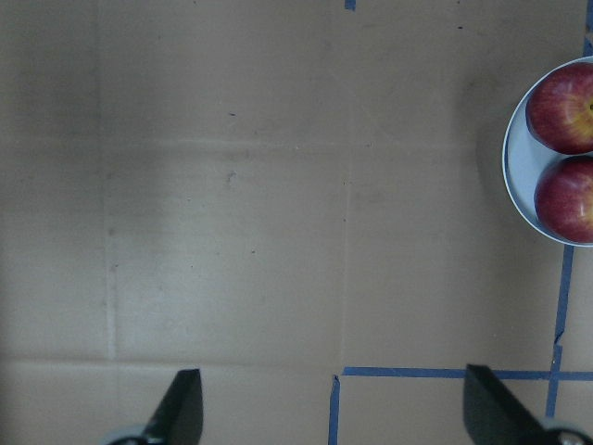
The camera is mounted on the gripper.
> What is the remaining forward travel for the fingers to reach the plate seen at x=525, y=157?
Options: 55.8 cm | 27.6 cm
27.6 cm
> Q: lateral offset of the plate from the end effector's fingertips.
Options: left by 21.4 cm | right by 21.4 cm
right by 21.4 cm
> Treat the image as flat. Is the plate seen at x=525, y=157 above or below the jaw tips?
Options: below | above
above
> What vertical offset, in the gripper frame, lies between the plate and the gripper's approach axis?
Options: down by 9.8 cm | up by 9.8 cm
up by 9.8 cm
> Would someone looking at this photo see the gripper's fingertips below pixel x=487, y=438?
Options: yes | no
no
